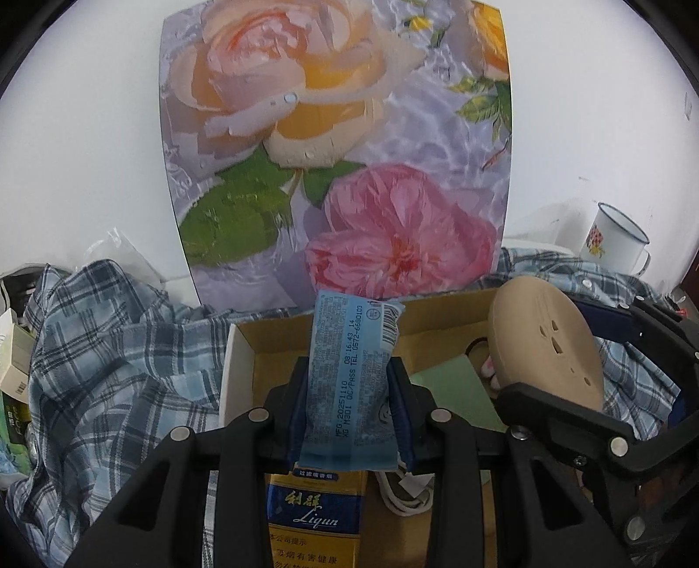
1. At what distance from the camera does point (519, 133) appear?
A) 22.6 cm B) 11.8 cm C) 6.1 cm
A)
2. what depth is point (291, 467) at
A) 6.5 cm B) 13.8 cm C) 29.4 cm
A)
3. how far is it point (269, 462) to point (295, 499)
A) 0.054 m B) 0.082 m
B)
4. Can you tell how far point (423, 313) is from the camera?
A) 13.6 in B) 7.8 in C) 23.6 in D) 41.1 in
B)
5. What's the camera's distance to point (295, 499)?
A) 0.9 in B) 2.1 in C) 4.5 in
C)
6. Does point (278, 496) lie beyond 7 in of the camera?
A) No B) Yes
A)
